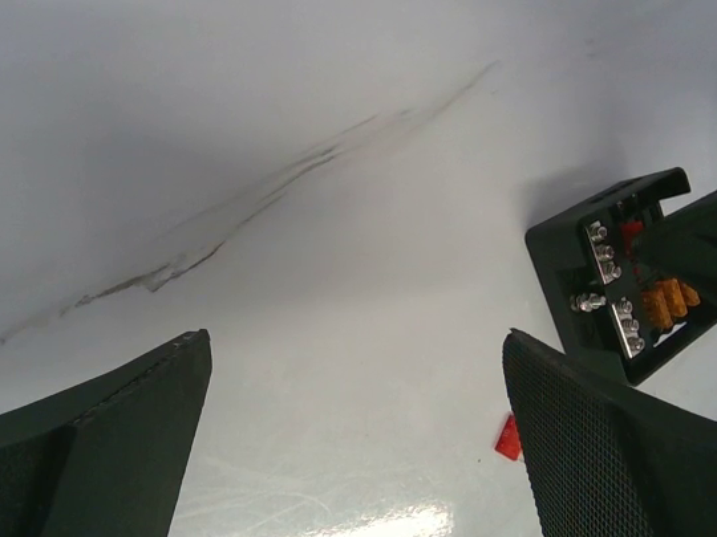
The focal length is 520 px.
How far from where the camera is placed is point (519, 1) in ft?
0.886

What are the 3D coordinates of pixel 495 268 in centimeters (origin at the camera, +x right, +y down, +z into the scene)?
(6.7, 0.0, 25.4)

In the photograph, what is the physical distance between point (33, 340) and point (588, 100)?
0.946 ft

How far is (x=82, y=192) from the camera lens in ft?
0.594

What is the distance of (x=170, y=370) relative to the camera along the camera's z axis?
0.125 meters

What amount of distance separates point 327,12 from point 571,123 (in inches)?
5.69

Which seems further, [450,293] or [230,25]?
[450,293]

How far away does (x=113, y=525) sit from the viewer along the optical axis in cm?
9.8

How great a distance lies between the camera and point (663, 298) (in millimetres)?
254

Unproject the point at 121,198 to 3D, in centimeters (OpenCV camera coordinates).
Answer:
(-8.5, -2.5, 18.6)

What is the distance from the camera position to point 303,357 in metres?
0.211

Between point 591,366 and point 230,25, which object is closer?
point 230,25

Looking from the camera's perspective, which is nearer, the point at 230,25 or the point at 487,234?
the point at 230,25

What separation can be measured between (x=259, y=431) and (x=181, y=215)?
0.290 feet

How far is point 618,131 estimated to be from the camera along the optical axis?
297 millimetres

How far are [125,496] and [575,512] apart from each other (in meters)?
0.087

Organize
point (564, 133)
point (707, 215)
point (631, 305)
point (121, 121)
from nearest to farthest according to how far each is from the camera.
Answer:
1. point (121, 121)
2. point (707, 215)
3. point (631, 305)
4. point (564, 133)

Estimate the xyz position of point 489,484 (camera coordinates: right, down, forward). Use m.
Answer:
(0.062, 0.103, 0.245)

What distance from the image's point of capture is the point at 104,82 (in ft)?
0.610

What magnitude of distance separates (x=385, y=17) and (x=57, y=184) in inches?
6.10

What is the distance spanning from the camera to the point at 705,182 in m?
0.328

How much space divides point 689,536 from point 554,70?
0.266 metres

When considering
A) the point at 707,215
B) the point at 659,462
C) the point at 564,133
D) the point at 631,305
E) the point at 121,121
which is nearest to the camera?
the point at 659,462
